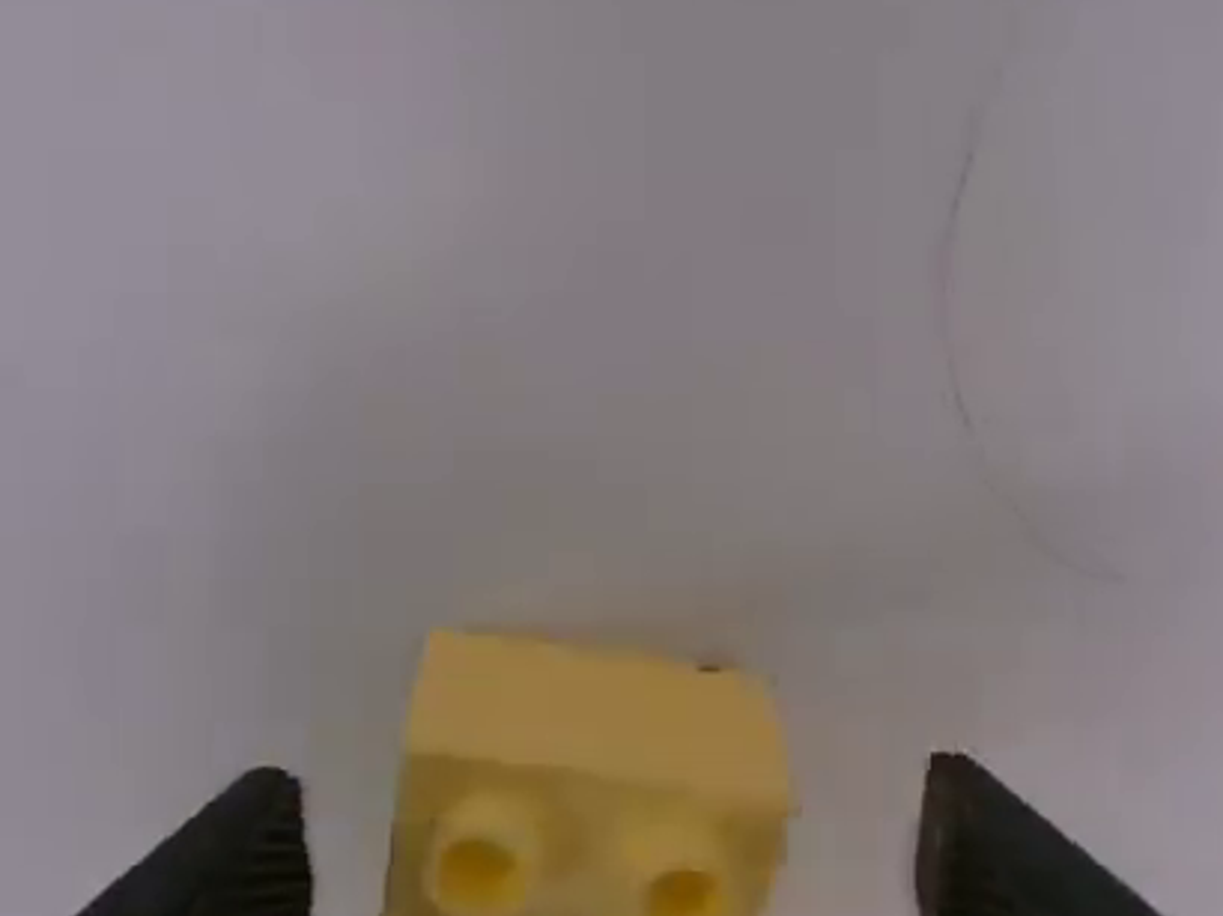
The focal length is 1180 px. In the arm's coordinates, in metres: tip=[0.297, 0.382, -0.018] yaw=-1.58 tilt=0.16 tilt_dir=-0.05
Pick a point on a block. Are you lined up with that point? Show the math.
Block: at (592, 798)
Going straight down, the gripper lands at: (608, 830)
Gap right in the image: about -0.001 m
Gap up in the image: about 0.008 m
Image right, in the arm's axes = (cos(yaw), sin(yaw)) = (cos(-1.58), sin(-1.58)) = (-0.009, -1.000)
Image up, in the arm's axes = (-sin(yaw), cos(yaw)) = (1.000, -0.009)
Move = gap right * image right + gap up * image up = -0.001 * (-0.009, -1.000) + 0.008 * (1.000, -0.009) = (0.008, 0.001) m
Target = tip + move = (0.297, 0.382) + (0.008, 0.001) = (0.305, 0.383) m
Length of the move = sqrt(0.008^2 + 0.001^2) = 0.008 m
Lined up (within 0.02 m)? 0.008 < 0.02, so yes
